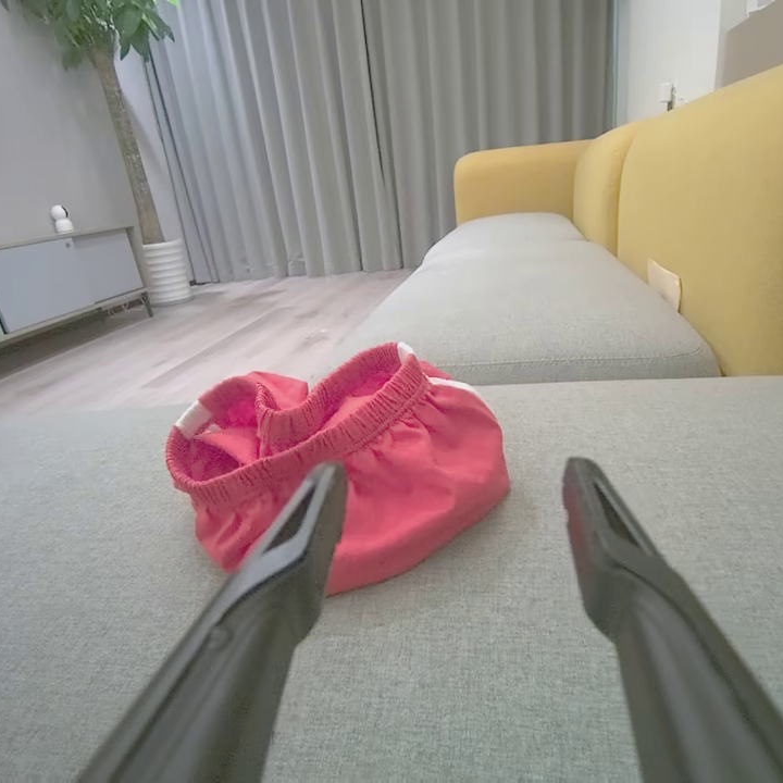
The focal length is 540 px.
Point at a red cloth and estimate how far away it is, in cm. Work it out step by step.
Pixel: (389, 420)
Edge pixels: (194, 505), (501, 438)
Size in pixels = sqrt((501 - 194)^2 + (505 - 438)^2) = 314 px
Physical size ≈ 16.2 cm
Depth = focal length * physical size / size in pixels = 540 * 16.2 / 314 = 27.9 cm
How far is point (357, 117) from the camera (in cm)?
350.6
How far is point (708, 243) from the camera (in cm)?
80.0
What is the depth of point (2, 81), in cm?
248.4
